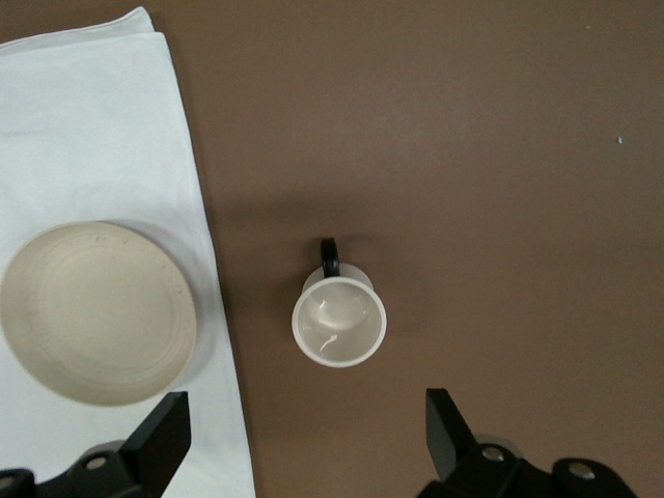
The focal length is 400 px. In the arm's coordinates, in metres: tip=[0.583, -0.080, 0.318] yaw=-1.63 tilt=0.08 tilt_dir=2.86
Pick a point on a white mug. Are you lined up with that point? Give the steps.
White mug: pixel (339, 322)
Going straight down, the gripper lands at: (326, 259)
Offset right in the picture ≈ 0.013 m
Offset up in the picture ≈ -0.089 m
Picture right, in the arm's axes = (cos(yaw), sin(yaw)) = (cos(-1.63), sin(-1.63)) = (-0.059, -0.998)
Picture up, in the arm's axes = (-sin(yaw), cos(yaw)) = (0.998, -0.059)
Move = offset right × picture right + offset up × picture up = 0.013 × (-0.059, -0.998) + (-0.089) × (0.998, -0.059) = (-0.090, -0.008) m
Goal = tip + move = (0.583, -0.080) + (-0.090, -0.008) = (0.493, -0.088) m
Length of the move = √((-0.090)² + (-0.008)²) = 0.090 m
Lined up (within 0.02 m)? 0.090 ≥ 0.02, so no
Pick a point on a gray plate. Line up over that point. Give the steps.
Gray plate: pixel (97, 311)
Going straight down, the gripper lands at: (326, 259)
Offset right in the picture ≈ -0.284 m
Offset up in the picture ≈ -0.072 m
Picture right, in the arm's axes = (cos(yaw), sin(yaw)) = (cos(-1.63), sin(-1.63)) = (-0.059, -0.998)
Picture up, in the arm's axes = (-sin(yaw), cos(yaw)) = (0.998, -0.059)
Move = offset right × picture right + offset up × picture up = -0.284 × (-0.059, -0.998) + (-0.072) × (0.998, -0.059) = (-0.055, 0.288) m
Goal = tip + move = (0.583, -0.080) + (-0.055, 0.288) = (0.528, 0.208) m
Length of the move = √((-0.055)² + 0.288²) = 0.293 m
Lined up before moving (within 0.02 m)? 0.293 ≥ 0.02, so no
